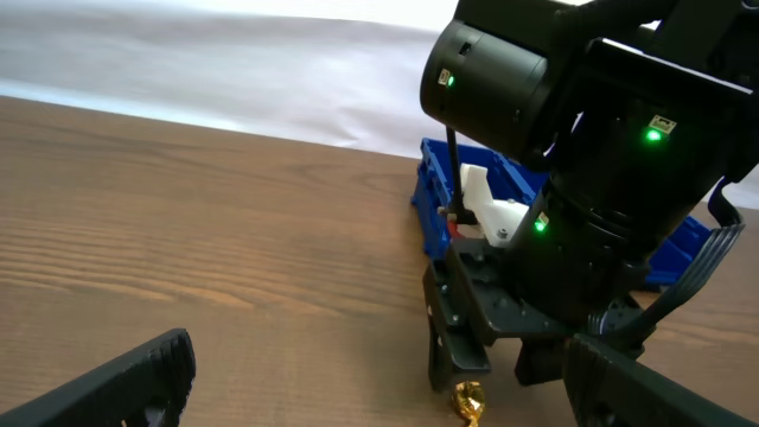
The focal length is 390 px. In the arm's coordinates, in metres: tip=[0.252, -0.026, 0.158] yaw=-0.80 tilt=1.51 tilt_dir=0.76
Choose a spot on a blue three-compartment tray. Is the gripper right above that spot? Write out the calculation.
Blue three-compartment tray: at (515, 183)
Spot straight below the gripper: below the picture
Gap right in the picture ≈ 0.153 m
Gap up in the picture ≈ 0.323 m
Picture right, in the arm's axes = (cos(yaw), sin(yaw)) = (cos(-0.80), sin(-0.80)) = (0.697, -0.717)
Picture up, in the arm's axes = (-sin(yaw), cos(yaw)) = (0.717, 0.697)
Move = gap right · picture right + gap up · picture up = 0.153 · (0.697, -0.717) + 0.323 · (0.717, 0.697) = (0.338, 0.115) m
Goal = tip + move = (0.252, -0.026) + (0.338, 0.115) = (0.590, 0.089) m
Distance to move = √(0.338² + 0.115²) = 0.357 m
Lined up (within 0.02 m)? 0.357 ≥ 0.02, so no
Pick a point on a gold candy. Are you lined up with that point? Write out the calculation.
Gold candy: at (467, 396)
Spot straight below the gripper: below the picture
Gap right in the picture ≈ 0.090 m
Gap up in the picture ≈ 0.105 m
Picture right, in the arm's axes = (cos(yaw), sin(yaw)) = (cos(-0.80), sin(-0.80)) = (0.697, -0.717)
Picture up, in the arm's axes = (-sin(yaw), cos(yaw)) = (0.717, 0.697)
Move = gap right · picture right + gap up · picture up = 0.090 · (0.697, -0.717) + 0.105 · (0.717, 0.697) = (0.138, 0.009) m
Goal = tip + move = (0.252, -0.026) + (0.138, 0.009) = (0.390, -0.017) m
Distance to move = √(0.138² + 0.009²) = 0.138 m
Lined up (within 0.02 m)? 0.138 ≥ 0.02, so no
